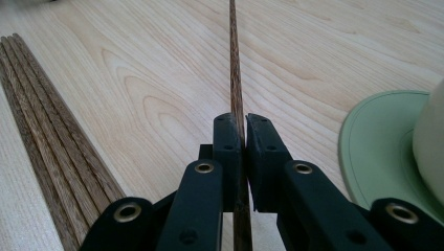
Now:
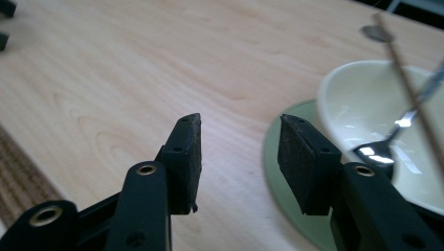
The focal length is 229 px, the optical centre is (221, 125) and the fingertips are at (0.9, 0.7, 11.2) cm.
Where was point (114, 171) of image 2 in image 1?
[160, 140]
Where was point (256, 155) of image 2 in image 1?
[329, 146]
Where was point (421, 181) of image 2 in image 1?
out of view
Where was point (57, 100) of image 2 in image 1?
[104, 56]
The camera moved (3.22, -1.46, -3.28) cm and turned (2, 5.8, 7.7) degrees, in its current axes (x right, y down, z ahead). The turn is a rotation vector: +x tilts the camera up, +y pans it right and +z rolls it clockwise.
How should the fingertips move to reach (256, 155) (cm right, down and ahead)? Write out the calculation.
Match in image 1: (329, 146)
Lens distortion: small
With the camera's turn undone = (329, 146) rotated by (-2, -5.8, -7.7) degrees = (304, 140)
Shift in x = 304 − 256 = 48 px
Pixels from centre = 304 − 221 = 83 px
Depth = (focal length × move right − pixels from centre × move ahead) / shift = (229 × 3.22 − 83 × (-3.28)) / 48 = (737.38 − (-272.24)) / 48 = 1009.62 / 48 = 21.0 cm
Right of the camera = (x − centre x) × depth / focal length = (256 − 221) × 21.0 / 229 = 3.2 cm
Down from the camera = (y − centre y) × depth / focal length = (155 − 125) × 21.0 / 229 = 2.8 cm
Offset = (right, down, depth) − fingertips = (3.2, 2.8, 21.0) − (0.9, 0.7, 11.2) = (2.3, 2.1, 9.8) cm
Between the fingers? no
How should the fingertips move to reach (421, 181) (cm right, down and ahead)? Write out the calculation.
Match in image 1: out of view, so can't triangulate
Depth by eye ≈ 17.2 cm
Right of the camera ≈ 15.2 cm
Down from the camera ≈ 4.3 cm
Offset = (right, down, depth) − fingertips = (15.2, 4.3, 17.2) − (0.9, 0.7, 11.2) = (14.3, 3.6, 6.0) cm
Between the fingers? no
